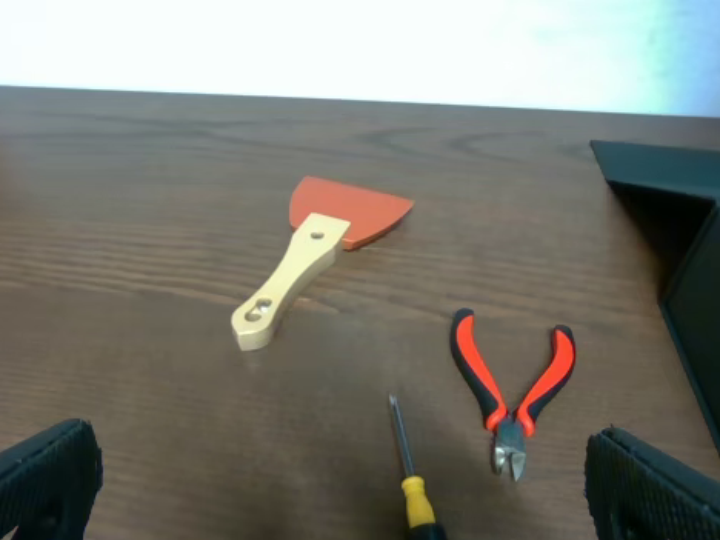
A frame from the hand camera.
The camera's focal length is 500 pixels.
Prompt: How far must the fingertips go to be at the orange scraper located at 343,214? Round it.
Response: 30 cm

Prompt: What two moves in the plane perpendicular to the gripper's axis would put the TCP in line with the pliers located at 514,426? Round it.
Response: right 9 cm / down 11 cm

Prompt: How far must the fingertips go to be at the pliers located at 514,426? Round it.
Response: 19 cm

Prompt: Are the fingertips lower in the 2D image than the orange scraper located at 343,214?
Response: yes

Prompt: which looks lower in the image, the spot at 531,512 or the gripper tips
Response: the spot at 531,512

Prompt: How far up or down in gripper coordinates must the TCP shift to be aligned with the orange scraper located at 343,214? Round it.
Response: down 6 cm

